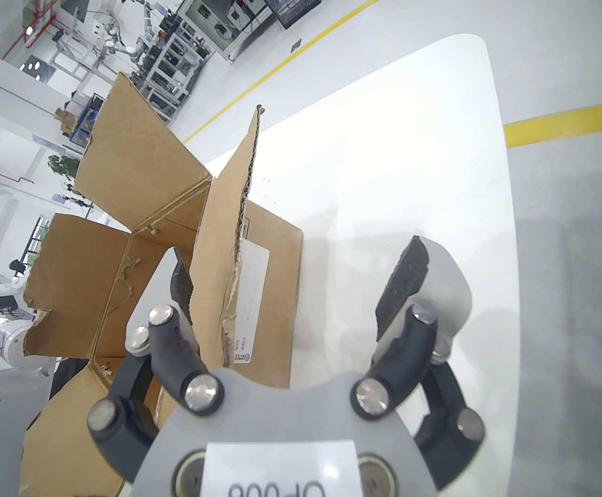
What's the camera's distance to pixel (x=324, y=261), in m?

0.307

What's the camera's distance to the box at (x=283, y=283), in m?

0.298

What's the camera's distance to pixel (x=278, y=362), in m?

0.274

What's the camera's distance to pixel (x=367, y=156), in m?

0.311

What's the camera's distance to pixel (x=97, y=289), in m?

0.386

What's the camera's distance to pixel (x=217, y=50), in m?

2.984

